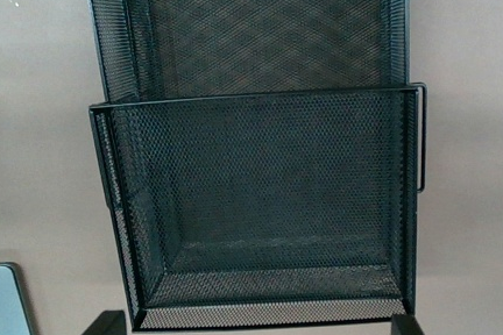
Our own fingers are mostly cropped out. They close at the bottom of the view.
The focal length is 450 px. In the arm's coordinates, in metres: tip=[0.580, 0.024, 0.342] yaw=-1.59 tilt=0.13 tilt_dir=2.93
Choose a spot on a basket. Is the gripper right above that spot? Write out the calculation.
Basket: at (262, 208)
Where the gripper would land: (287, 140)
Offset right in the image ≈ -0.028 m
Offset up in the image ≈ -0.079 m
Image right, in the arm's axes = (cos(yaw), sin(yaw)) = (cos(-1.59), sin(-1.59)) = (-0.019, -1.000)
Image up, in the arm's axes = (-sin(yaw), cos(yaw)) = (1.000, -0.019)
Move = offset right × image right + offset up × image up = -0.028 × (-0.019, -1.000) + (-0.079) × (1.000, -0.019) = (-0.078, 0.030) m
Goal = tip + move = (0.580, 0.024) + (-0.078, 0.030) = (0.502, 0.054) m
Length of the move = √((-0.078)² + 0.030²) = 0.084 m
Lined up (within 0.02 m)? 0.084 ≥ 0.02, so no
